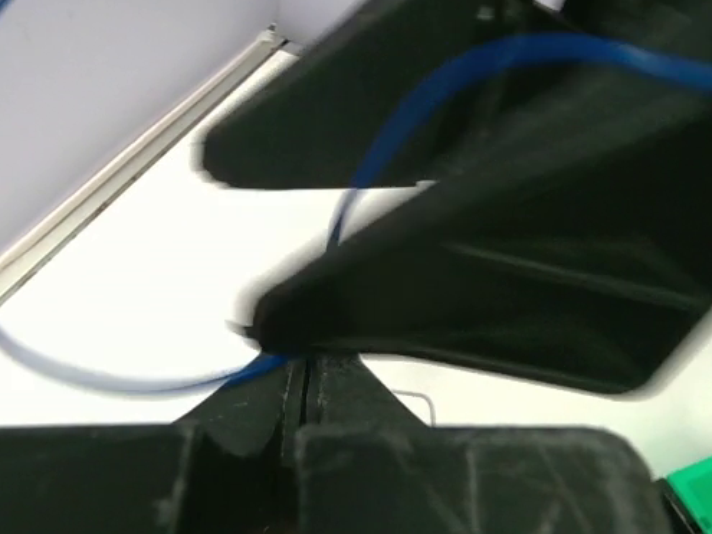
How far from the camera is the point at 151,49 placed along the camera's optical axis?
0.572 meters

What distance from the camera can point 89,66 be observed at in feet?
1.628

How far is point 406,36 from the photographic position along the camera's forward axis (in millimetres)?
123

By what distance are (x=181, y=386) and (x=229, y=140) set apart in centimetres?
36.8

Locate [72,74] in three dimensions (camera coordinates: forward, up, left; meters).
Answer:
(0.482, 0.170, 0.249)

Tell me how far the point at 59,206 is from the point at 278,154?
1.601 feet

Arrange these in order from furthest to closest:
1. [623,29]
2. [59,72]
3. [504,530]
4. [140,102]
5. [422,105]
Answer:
[140,102] > [59,72] > [422,105] > [623,29] > [504,530]

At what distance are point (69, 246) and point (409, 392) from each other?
0.335m

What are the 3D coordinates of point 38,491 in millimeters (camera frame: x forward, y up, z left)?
(31, -13, 18)

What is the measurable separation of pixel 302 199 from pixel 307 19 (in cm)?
34.5

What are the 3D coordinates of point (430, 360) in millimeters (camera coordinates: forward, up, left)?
(101, -17, -13)

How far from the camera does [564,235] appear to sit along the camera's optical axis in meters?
0.087

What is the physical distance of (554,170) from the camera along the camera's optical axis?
0.080 meters

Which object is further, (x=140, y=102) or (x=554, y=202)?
(x=140, y=102)

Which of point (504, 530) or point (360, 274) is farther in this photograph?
point (360, 274)

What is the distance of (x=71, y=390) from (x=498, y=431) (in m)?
0.466

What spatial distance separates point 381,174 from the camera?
147mm

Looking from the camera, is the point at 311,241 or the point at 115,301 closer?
the point at 115,301

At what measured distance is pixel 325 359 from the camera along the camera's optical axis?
103 mm

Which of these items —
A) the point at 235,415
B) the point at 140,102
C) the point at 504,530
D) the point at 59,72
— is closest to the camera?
the point at 504,530

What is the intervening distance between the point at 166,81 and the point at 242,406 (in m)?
0.619

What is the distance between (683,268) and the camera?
0.093m

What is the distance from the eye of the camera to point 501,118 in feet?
0.474
